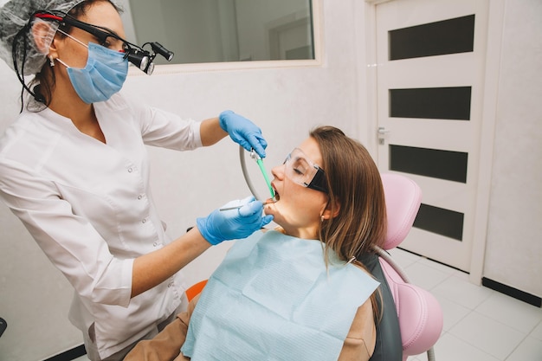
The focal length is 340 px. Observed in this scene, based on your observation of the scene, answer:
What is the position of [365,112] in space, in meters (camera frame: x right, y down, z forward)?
(0.82, -0.58, 2.93)

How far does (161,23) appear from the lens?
2051 mm

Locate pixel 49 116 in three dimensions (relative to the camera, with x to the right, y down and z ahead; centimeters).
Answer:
(-65, -19, 100)

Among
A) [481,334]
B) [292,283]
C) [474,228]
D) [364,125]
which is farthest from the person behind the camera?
[364,125]

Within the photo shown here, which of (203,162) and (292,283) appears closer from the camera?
(292,283)

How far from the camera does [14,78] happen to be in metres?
1.67

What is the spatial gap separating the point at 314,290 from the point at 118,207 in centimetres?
65

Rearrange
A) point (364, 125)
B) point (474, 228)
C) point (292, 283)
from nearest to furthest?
point (292, 283) → point (474, 228) → point (364, 125)

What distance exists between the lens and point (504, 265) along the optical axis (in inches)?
90.0

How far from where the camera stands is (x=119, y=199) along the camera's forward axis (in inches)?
41.8

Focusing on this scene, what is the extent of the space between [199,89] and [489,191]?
201cm

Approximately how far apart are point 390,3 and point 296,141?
1286mm

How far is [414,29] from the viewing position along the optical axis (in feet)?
8.32

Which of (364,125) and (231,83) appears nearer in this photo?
(231,83)

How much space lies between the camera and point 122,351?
1149 mm

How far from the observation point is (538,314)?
2123 mm

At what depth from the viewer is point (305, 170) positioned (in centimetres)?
117

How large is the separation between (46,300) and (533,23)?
3108mm

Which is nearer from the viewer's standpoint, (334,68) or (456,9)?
(456,9)

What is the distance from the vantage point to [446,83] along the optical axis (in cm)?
240

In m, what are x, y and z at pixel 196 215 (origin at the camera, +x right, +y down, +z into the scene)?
(-0.50, 0.24, 2.29)

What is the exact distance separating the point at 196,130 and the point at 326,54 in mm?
1604

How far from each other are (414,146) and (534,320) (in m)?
1.37
